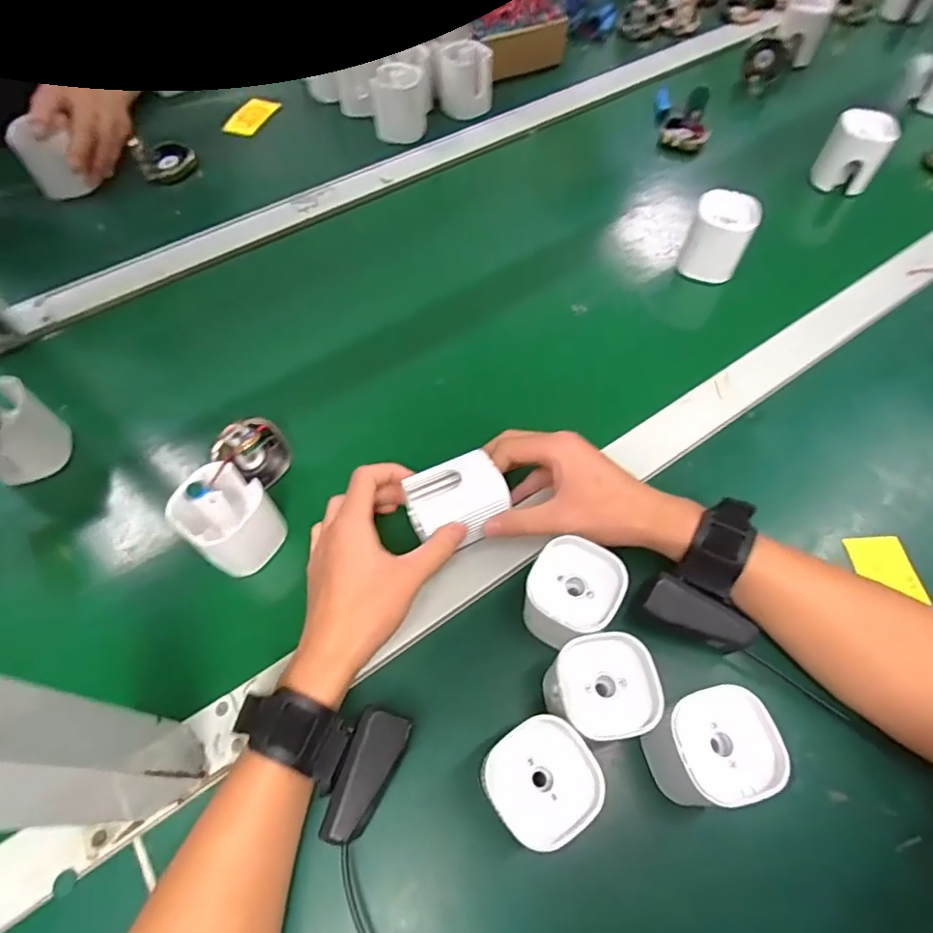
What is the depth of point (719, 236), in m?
0.519
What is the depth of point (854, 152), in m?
0.591
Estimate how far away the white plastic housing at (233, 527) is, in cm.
39.3
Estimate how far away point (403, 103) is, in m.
0.636
